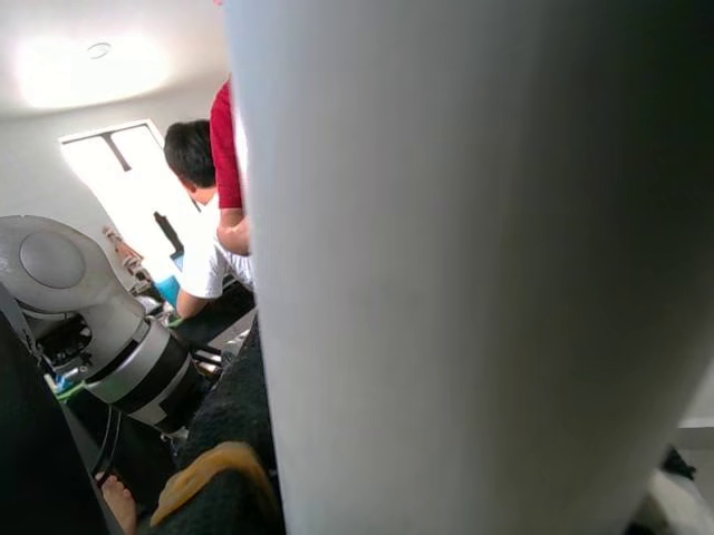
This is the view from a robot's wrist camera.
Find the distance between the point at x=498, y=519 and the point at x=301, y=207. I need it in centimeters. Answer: 5.1
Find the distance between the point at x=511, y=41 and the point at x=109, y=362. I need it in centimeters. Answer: 31.5
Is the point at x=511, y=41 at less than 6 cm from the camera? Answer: Yep.
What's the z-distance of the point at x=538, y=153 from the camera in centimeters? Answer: 4.4
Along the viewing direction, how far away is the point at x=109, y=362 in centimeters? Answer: 29.1
